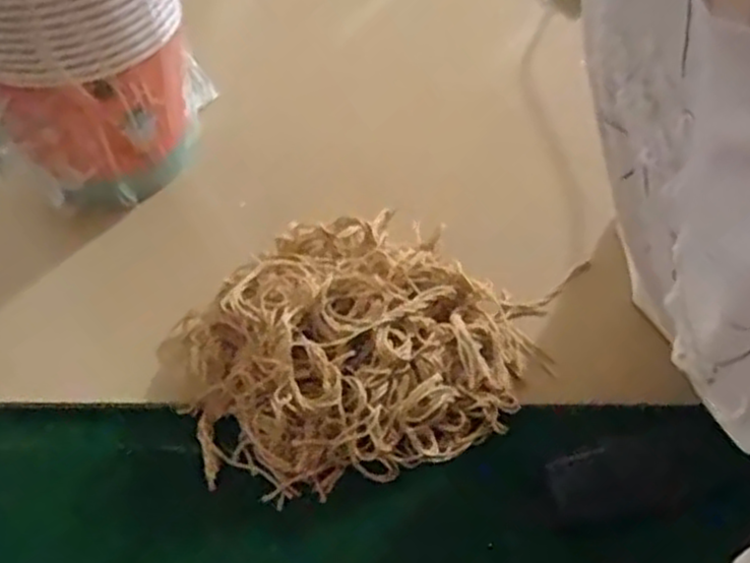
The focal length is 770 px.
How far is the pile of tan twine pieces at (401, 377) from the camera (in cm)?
53.6
